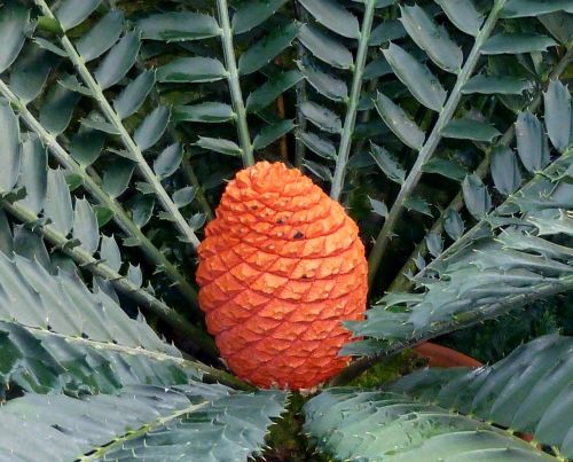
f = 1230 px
(1) how wide the cycad cone seen at 280,279 is? Reply in plain English.
Solution: The cycad cone seen at 280,279: about 0.8 feet.
(2) I'd like the distance from the camera to the cycad cone seen at 280,279. Reply in plain English.
Solution: Looks like 6.2 feet.
